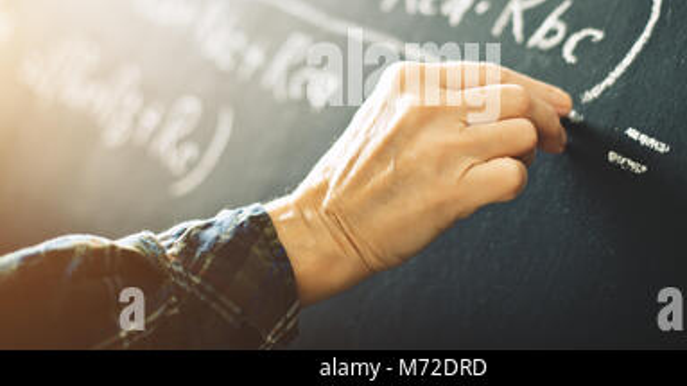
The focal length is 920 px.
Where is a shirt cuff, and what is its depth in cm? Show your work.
Location: (239, 273)
Endpoints: (196, 223), (293, 338)
Size in the image = √((293 − 196)² + (338 − 223)²) = 150 px
Actual size ≈ 8.3 cm
Distance from the camera = focal length × actual size ÷ size in the image = 920 × 8.3 ÷ 150 = 50.9 cm
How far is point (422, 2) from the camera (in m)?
0.657
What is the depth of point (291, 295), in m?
0.512
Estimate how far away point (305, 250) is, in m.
0.519
